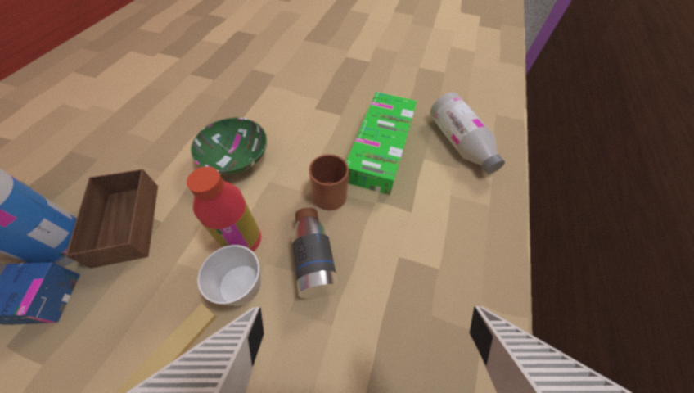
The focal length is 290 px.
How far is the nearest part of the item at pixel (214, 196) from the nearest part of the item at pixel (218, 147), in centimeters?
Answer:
6.1 cm.
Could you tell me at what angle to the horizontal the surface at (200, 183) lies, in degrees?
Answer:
0 degrees.
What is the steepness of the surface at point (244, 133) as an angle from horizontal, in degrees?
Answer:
48 degrees.
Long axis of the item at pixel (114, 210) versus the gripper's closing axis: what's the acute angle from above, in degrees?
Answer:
76 degrees.
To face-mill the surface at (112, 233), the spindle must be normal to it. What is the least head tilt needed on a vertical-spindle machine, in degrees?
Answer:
0 degrees.
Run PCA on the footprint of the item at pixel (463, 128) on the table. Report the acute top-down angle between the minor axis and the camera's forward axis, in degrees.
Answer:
69 degrees.
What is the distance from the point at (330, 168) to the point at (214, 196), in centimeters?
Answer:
17.5 cm.
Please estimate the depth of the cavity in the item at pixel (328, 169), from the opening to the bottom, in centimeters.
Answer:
6.0 cm.
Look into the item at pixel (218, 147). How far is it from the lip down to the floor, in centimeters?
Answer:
3.4 cm.
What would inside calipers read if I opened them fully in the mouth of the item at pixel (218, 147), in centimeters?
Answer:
10.5 cm.
